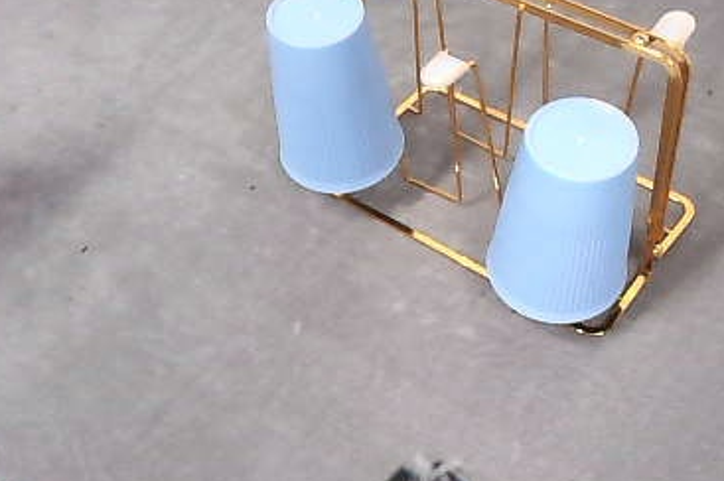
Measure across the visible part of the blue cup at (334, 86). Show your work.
Actual size ≈ 6.4 cm
Opposite edges: (273, 94), (384, 80)
Size in the image = √((384 − 273)² + (94 − 80)²) = 112 px
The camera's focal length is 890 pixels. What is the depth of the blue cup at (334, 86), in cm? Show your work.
Depth = focal length × actual size ÷ size in the image = 890 × 6.4 ÷ 112 = 50.9 cm
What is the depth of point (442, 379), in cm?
53.3
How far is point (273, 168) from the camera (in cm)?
64.0
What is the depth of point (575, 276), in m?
0.48
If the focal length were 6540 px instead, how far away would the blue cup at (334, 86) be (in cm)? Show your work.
Depth = focal length × actual size ÷ size in the image = 6540 × 6.4 ÷ 112 = 373.7 cm
